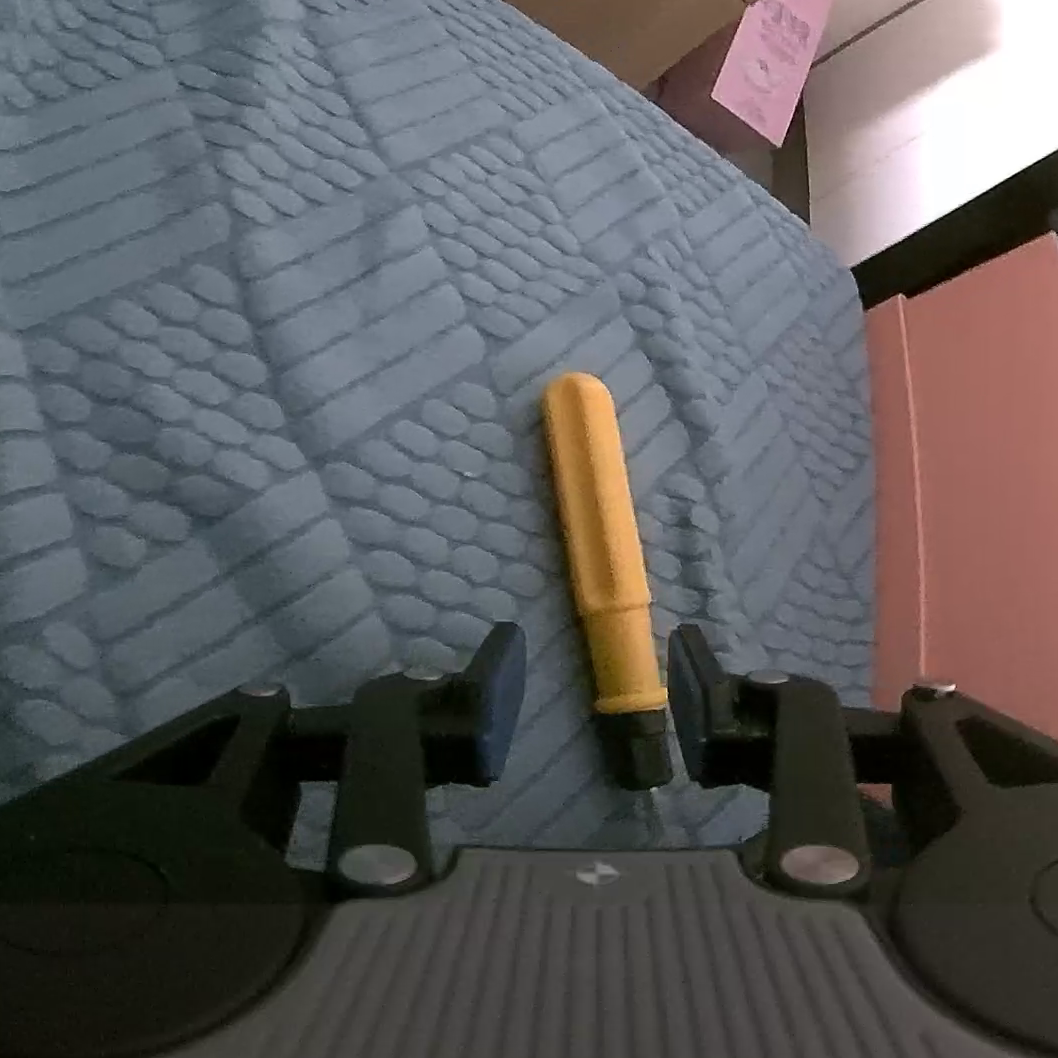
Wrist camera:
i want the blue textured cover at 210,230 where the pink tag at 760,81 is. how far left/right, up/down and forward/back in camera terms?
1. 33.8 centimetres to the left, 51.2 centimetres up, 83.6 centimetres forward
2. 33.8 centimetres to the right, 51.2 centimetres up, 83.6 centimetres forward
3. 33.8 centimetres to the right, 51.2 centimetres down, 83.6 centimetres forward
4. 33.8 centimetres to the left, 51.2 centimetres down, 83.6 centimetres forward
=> 2.
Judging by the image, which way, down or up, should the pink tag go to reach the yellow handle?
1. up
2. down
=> 2.
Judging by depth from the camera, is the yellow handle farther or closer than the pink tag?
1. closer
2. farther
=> 1.
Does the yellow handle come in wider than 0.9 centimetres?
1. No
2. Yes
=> 2.
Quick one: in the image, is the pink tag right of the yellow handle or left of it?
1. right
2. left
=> 1.
